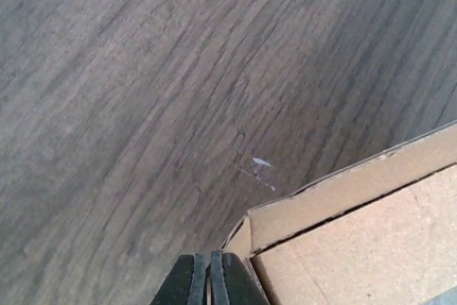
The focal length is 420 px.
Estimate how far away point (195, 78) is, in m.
0.278
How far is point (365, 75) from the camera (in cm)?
27.8
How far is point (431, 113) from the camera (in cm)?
27.0
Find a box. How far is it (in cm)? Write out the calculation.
Position in the image: (373, 240)
Endpoints: (377, 156), (437, 295)
Span in pixels = sqrt((437 - 377)**2 + (295 - 156)**2) = 151 px
Real span ~ 4.3 cm
Depth = focal length * real span / span in pixels = 420 * 4.3 / 151 = 12.0 cm
